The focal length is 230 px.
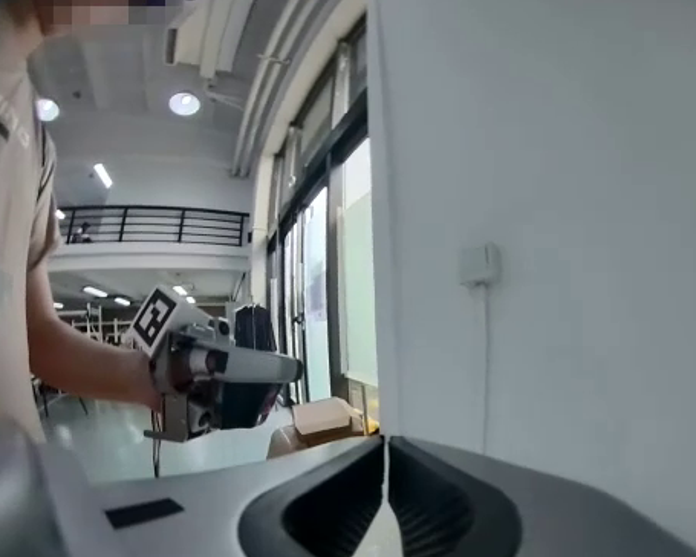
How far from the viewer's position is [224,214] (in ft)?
15.81

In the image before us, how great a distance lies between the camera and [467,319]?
1.529 ft

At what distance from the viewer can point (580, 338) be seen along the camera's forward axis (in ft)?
0.83

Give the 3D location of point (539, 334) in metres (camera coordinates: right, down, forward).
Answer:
(0.344, 0.089, 0.321)

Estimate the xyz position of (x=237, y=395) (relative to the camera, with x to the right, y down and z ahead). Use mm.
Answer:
(-117, 113, 210)

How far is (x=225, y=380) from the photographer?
0.609ft

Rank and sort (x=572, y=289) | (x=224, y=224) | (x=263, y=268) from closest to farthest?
(x=572, y=289), (x=263, y=268), (x=224, y=224)

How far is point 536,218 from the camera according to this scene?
13.90 inches

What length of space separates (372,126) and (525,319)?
2.901 feet

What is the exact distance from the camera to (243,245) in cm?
484.7

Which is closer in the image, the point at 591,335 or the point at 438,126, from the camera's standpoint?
the point at 591,335

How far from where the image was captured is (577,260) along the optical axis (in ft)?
0.92

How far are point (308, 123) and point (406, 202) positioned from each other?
3.59 meters

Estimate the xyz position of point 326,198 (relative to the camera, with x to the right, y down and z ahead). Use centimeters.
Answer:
(-17.7, -63.6, 185.2)

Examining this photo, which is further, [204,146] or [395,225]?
[204,146]

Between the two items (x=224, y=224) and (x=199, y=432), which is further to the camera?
(x=224, y=224)

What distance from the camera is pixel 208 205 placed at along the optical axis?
472.9 cm

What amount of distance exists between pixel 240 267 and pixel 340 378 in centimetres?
389.9

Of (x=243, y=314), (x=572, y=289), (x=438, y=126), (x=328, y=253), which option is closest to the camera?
(x=572, y=289)

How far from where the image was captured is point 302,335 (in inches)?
89.47

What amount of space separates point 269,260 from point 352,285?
276.6cm

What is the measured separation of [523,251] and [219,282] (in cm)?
605.2

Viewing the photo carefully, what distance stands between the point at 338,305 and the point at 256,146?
4.36 metres
